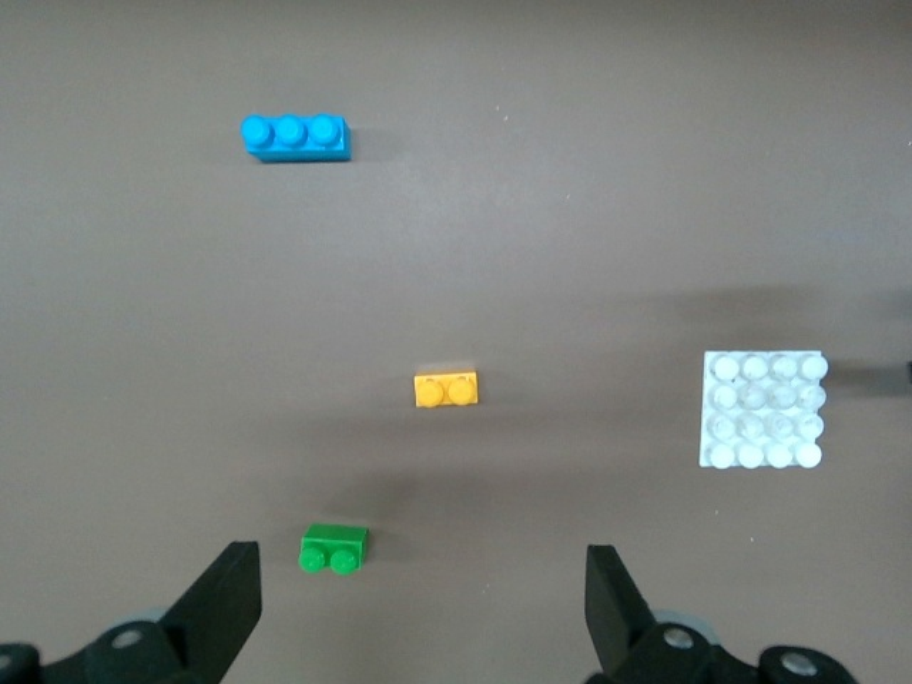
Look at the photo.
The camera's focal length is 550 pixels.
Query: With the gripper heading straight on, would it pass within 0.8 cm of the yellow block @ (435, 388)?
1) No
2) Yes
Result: 1) No
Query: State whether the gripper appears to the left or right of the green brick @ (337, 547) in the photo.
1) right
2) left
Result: 1) right
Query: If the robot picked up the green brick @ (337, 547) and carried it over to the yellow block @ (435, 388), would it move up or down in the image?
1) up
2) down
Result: 1) up
